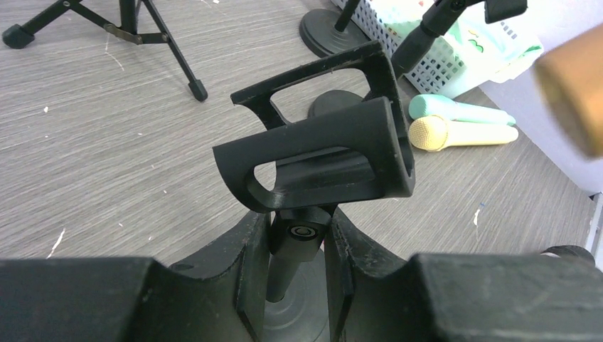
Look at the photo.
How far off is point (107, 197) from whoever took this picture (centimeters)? 24.6 centimeters.
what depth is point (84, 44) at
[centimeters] 30.8 centimeters.
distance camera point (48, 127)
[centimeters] 25.5 centimeters.
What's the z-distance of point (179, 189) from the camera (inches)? 10.7 inches.
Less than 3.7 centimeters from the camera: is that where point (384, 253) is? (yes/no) No.
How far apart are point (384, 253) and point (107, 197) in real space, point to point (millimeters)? 240 millimeters.
